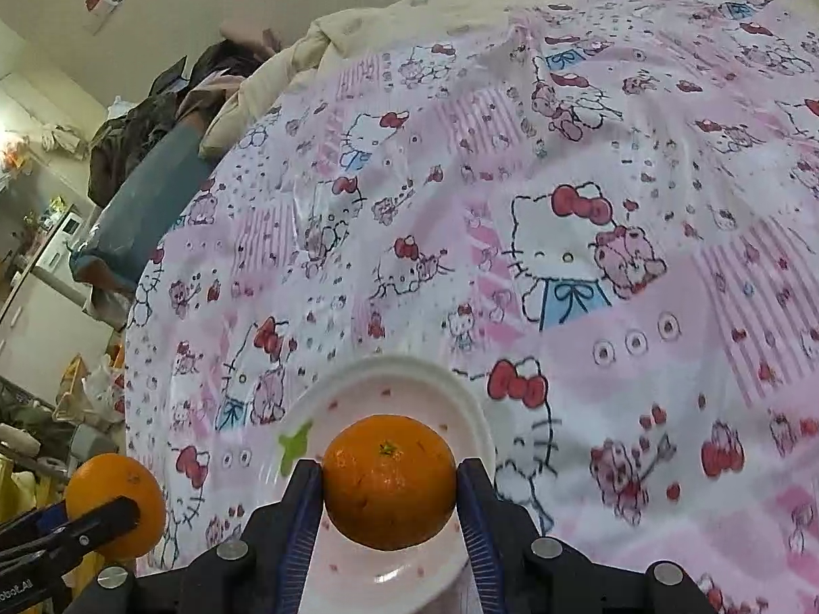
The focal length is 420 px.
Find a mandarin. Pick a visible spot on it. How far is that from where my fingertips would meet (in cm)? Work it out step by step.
Where the fingertips would meet: at (393, 481), depth ≈ 12.9 cm
Mandarin: at (389, 469), depth ≈ 11.2 cm
Ahead = object depth − fingertip depth = 11.2 − 12.9 = -1.7 cm
Right of the fingertips ≈ -0.1 cm
Down from the fingertips ≈ -0.8 cm
Straight-line distance = √(ahead² + right² + down²) = √((-1.7)² + (-0.1)² + (-0.8)²) = 1.9 cm
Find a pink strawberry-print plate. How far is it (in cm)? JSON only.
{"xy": [355, 588], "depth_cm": 25.2}
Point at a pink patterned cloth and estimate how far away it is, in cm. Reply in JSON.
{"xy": [655, 213], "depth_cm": 23.5}
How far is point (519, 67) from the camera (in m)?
0.365
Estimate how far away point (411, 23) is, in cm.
61.6
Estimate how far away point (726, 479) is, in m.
0.165
